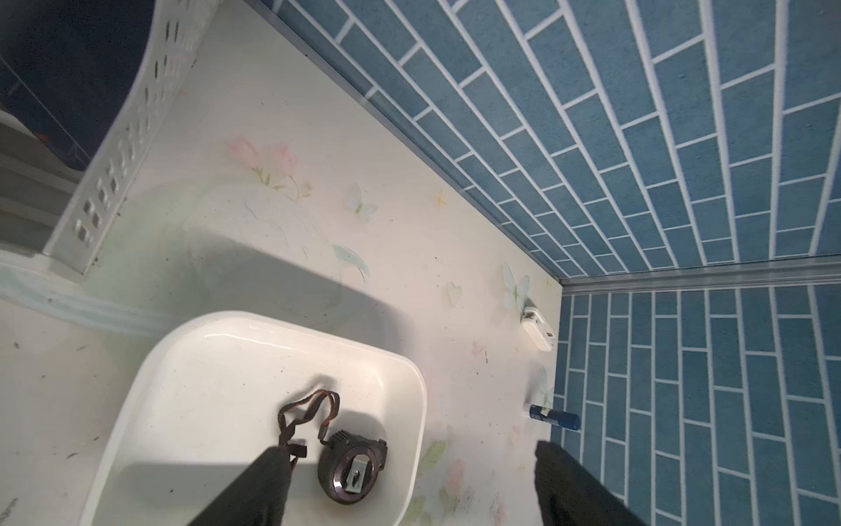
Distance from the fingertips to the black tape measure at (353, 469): 9.5 inches.
